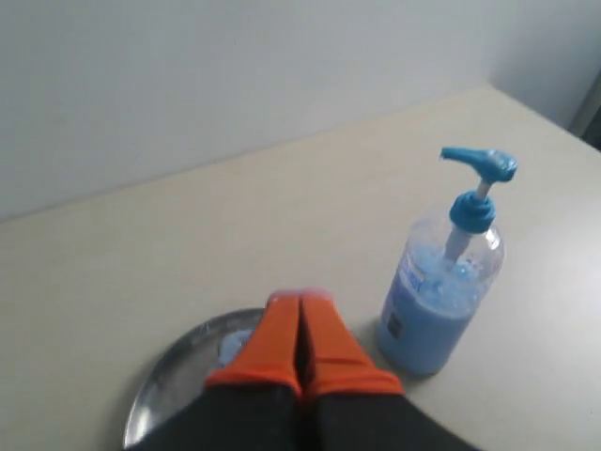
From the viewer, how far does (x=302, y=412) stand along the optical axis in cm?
10.0

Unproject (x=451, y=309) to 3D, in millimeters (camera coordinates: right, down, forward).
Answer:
(141, 98, 432)

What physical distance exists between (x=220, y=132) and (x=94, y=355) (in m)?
0.36

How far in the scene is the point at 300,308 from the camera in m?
0.11

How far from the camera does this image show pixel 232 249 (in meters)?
0.60

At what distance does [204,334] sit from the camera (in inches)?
19.77

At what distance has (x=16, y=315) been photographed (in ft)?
1.67

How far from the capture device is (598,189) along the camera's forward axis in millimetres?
777

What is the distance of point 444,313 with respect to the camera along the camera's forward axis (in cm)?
43.6

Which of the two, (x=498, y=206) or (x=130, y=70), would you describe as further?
(x=498, y=206)

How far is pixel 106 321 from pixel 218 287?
12.7 centimetres

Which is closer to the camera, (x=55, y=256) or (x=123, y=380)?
(x=123, y=380)

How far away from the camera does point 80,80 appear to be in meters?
0.54

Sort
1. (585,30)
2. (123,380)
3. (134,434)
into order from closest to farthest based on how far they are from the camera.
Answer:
(134,434) → (123,380) → (585,30)

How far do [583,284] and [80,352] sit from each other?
0.62 meters

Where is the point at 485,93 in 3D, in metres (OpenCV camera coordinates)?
(0.393, -0.234, 0.984)

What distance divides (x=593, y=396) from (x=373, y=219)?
32.7 centimetres

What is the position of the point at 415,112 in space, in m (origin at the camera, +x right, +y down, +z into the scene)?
(0.227, -0.180, 0.903)

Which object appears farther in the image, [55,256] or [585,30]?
[585,30]

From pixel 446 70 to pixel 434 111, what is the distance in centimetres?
8.1

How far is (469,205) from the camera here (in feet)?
1.28

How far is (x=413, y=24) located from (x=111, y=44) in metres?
0.49

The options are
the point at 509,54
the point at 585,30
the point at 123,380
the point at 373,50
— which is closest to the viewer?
the point at 123,380
